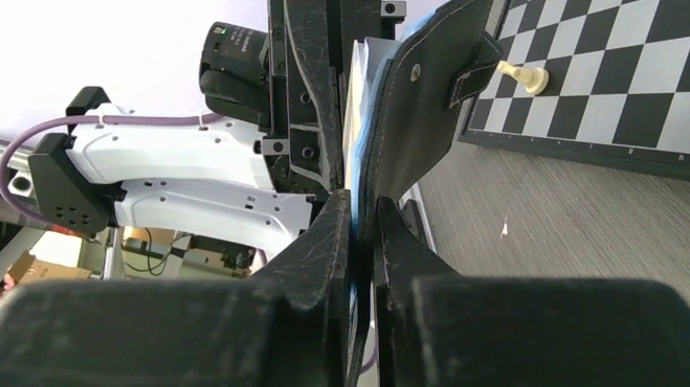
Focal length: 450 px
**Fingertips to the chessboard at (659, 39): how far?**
About 25.0 centimeters from the chessboard at (659, 39).

